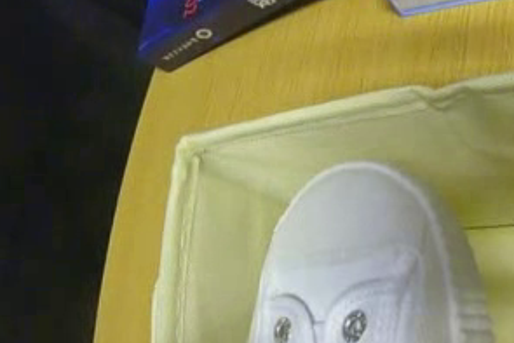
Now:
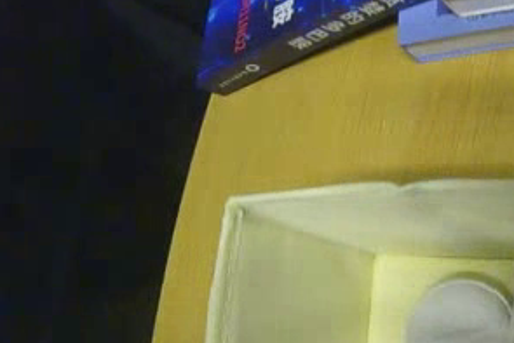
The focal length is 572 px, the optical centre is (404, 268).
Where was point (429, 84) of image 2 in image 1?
[418, 38]
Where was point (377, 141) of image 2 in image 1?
hidden
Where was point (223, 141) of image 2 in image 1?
[168, 122]
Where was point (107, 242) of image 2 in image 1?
[36, 255]
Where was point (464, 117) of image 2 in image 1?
[462, 70]
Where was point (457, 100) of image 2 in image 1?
[452, 52]
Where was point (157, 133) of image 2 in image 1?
[88, 133]
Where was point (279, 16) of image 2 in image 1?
out of view
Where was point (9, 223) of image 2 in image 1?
out of view
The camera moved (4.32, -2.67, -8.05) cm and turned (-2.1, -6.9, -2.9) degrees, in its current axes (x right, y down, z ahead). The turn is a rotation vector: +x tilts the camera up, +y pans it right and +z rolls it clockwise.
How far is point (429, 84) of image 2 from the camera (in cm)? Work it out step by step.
Same point in image 1: (418, 38)
Lens distortion: too large to triangulate
Depth ≈ 44.5 cm
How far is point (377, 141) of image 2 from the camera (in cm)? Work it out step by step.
Same point in image 1: hidden, so can't triangulate
Depth ≈ 46.3 cm
